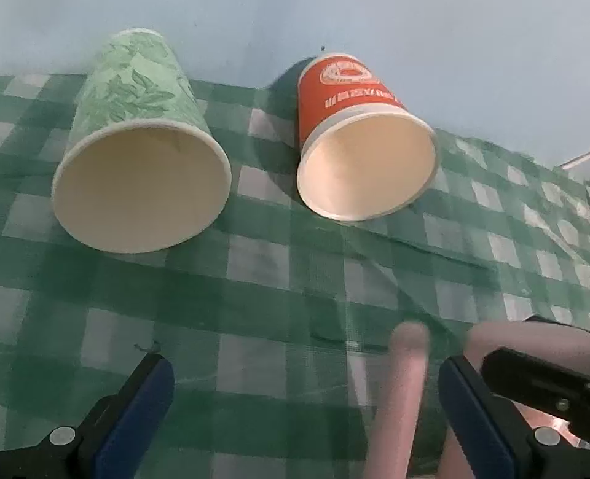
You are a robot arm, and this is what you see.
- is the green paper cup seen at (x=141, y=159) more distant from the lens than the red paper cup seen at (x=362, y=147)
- no
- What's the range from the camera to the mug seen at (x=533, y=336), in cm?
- 14.2 centimeters
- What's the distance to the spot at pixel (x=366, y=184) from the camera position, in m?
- 0.254 meters
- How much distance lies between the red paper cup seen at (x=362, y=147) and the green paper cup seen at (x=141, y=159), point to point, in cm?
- 14.6 centimeters
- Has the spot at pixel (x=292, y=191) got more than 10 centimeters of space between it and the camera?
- yes
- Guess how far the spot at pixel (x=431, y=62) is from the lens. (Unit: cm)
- 29.0 centimeters
